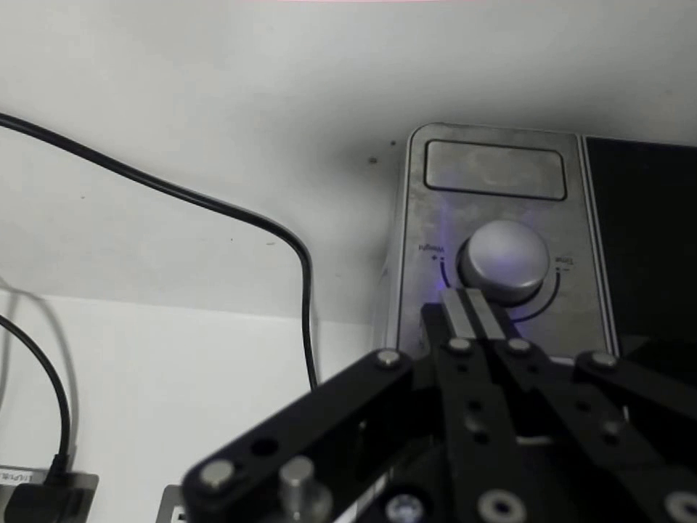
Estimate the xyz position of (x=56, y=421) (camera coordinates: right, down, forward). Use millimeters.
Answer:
(-267, 147, 463)

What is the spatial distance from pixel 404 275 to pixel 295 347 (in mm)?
327

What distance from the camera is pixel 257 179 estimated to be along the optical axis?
30.1cm

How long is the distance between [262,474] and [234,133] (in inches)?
8.48

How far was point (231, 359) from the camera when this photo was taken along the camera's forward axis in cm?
48.9

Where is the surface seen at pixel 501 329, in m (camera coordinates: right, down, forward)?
(0.043, 0.019, 0.137)

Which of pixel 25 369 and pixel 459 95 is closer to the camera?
pixel 459 95

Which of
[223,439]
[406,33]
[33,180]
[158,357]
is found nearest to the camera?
[406,33]

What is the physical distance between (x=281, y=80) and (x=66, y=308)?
15.77 inches

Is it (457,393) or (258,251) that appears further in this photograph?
(258,251)

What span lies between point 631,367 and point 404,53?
15.4 cm

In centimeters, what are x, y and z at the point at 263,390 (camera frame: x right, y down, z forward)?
(-8.0, 12.3, 47.6)

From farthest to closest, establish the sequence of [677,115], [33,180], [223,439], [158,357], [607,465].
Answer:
[158,357] > [223,439] > [33,180] > [677,115] > [607,465]

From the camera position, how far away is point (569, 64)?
0.21 metres

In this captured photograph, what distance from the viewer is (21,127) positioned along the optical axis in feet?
0.91

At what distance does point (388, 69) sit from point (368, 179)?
0.08 metres

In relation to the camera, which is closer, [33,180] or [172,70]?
[172,70]

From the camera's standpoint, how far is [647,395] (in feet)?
0.34

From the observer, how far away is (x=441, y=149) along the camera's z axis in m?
0.22

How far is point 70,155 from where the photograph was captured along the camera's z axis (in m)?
0.30

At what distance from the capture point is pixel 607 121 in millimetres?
231

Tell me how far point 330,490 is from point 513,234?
120mm

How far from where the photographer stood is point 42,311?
1.677 ft
